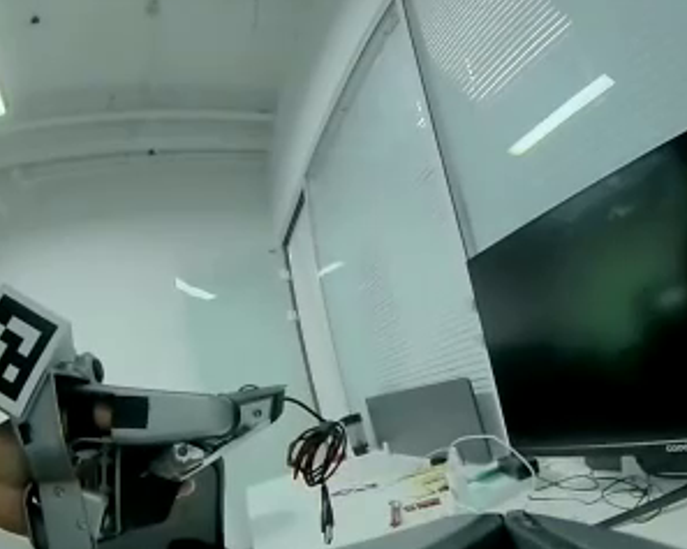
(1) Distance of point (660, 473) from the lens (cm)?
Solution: 31.8 centimeters
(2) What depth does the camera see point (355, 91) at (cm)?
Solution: 160.4 centimeters
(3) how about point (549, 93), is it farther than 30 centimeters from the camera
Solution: yep
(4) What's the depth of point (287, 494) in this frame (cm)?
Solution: 118.3 centimeters
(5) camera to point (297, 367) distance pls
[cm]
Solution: 290.6 centimeters
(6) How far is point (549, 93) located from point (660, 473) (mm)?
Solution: 749 millimeters
